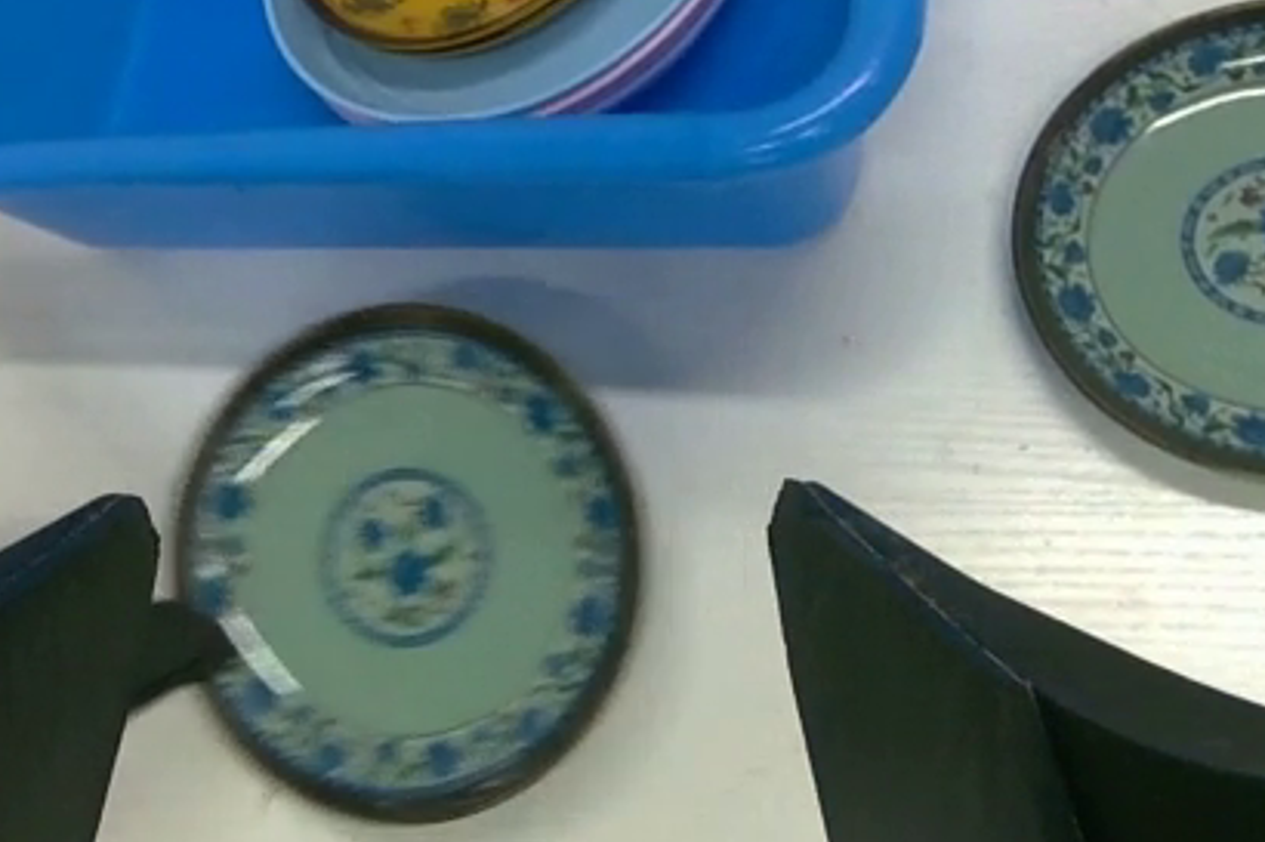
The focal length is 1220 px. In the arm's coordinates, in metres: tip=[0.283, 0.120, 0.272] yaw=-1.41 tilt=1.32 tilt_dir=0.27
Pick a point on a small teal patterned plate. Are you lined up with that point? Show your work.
Small teal patterned plate: at (1248, 232)
Where the gripper would land if lowered straight down: (804, 737)
Error right in the image ≈ 0.144 m
Error up in the image ≈ 0.134 m
Image right, in the arm's axes = (cos(yaw), sin(yaw)) = (cos(-1.41), sin(-1.41)) = (0.160, -0.987)
Image up, in the arm's axes = (-sin(yaw), cos(yaw)) = (0.987, 0.160)
Move = error right * image right + error up * image up = 0.144 * (0.160, -0.987) + 0.134 * (0.987, 0.160) = (0.155, -0.121) m
New position = tip + move = (0.283, 0.120) + (0.155, -0.121) = (0.438, -0.001) m
Length of the move = sqrt(0.155^2 + (-0.121)^2) = 0.197 m
Lined up (within 0.02 m)? 0.197 >= 0.02, so no
